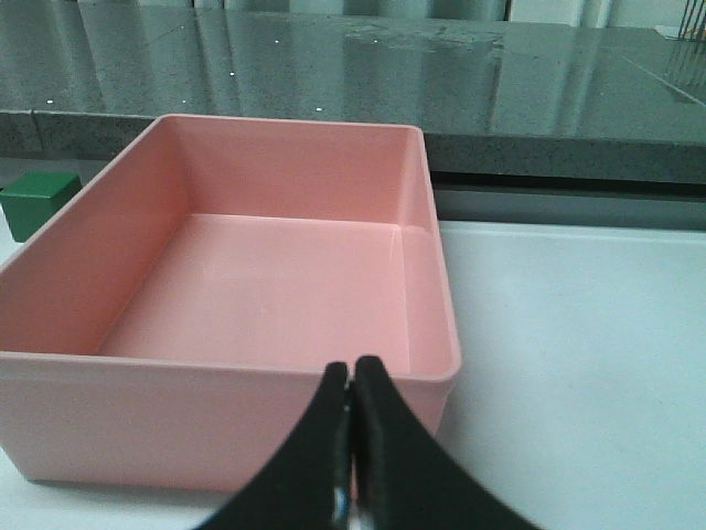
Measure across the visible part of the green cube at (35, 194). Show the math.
True size ≈ 6.2 cm
Edge pixels: (7, 220), (60, 172)
Size in the image = √((60 − 7)² + (220 − 172)²) = 72 px
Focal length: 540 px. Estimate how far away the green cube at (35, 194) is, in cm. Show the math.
Distance from the camera = focal length × true size / size in the image = 540 × 6.2 / 72 = 46.5 cm
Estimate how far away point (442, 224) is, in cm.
54.3
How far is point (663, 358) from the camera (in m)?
0.386
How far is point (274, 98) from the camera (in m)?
0.574
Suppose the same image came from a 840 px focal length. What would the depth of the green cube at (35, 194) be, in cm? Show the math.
Distance from the camera = focal length × true size / size in the image = 840 × 6.2 / 72 = 72.3 cm
